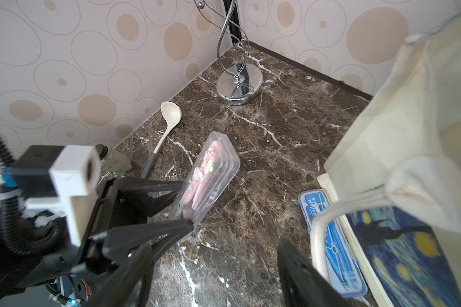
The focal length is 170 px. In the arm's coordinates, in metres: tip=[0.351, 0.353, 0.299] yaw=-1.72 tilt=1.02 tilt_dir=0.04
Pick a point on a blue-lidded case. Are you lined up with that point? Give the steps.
Blue-lidded case: at (347, 282)
Where the gripper would land if it went straight down: (257, 257)
Error right in the image ≈ 0.135 m
Error up in the image ≈ -0.030 m
Image right, in the arm's axes = (cos(yaw), sin(yaw)) = (cos(-1.72), sin(-1.72)) = (-0.149, -0.989)
Image up, in the arm's axes = (-sin(yaw), cos(yaw)) = (0.989, -0.149)
Move = error right * image right + error up * image up = 0.135 * (-0.149, -0.989) + (-0.030) * (0.989, -0.149) = (-0.050, -0.129) m
Target = tip + move = (0.351, 0.353) + (-0.050, -0.129) = (0.301, 0.224) m
Length of the move = sqrt((-0.050)^2 + (-0.129)^2) = 0.138 m
Lined up (within 0.02 m)? 0.138 >= 0.02, so no
